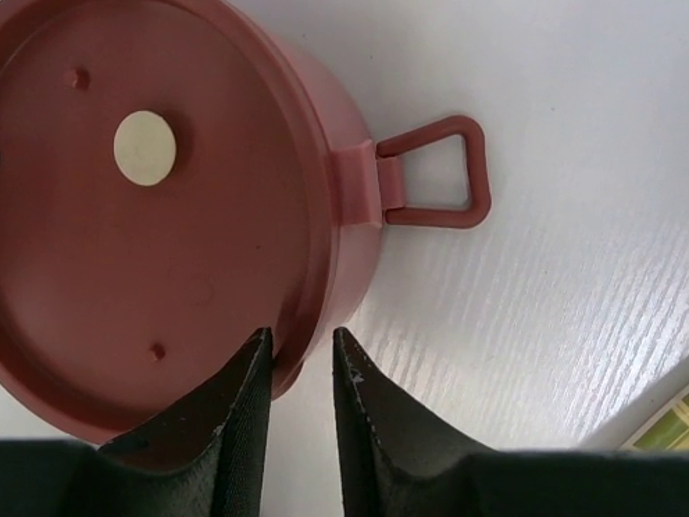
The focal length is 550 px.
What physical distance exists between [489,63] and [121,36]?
12.0 cm

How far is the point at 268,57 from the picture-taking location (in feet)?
0.44

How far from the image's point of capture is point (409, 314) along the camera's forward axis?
0.21m

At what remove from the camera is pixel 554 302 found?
19.5 cm

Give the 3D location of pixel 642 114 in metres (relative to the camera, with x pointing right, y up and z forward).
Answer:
(0.096, 0.046, 0.179)

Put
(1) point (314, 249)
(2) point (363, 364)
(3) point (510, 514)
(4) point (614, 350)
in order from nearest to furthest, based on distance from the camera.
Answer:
(3) point (510, 514) → (2) point (363, 364) → (1) point (314, 249) → (4) point (614, 350)

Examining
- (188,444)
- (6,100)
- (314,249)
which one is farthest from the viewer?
(6,100)

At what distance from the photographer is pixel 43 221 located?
0.17 m

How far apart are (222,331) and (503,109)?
0.12 m

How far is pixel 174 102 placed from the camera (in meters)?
0.15

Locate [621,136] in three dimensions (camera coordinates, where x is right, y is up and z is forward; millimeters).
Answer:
(90, 40, 182)

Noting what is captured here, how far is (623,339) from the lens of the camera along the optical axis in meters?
0.19

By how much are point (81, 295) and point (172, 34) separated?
87 mm

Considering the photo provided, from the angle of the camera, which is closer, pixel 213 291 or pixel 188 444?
pixel 188 444

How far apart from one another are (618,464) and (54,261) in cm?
18.0

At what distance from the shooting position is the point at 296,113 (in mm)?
136

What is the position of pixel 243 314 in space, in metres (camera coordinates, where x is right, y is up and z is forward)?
(-0.029, -0.016, 0.156)

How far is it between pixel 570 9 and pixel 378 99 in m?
0.07

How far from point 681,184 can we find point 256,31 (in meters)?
0.14

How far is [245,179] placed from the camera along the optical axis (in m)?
0.15

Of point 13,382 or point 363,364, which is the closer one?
point 363,364

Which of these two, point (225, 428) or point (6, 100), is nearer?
point (225, 428)

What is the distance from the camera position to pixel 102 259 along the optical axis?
0.17 m
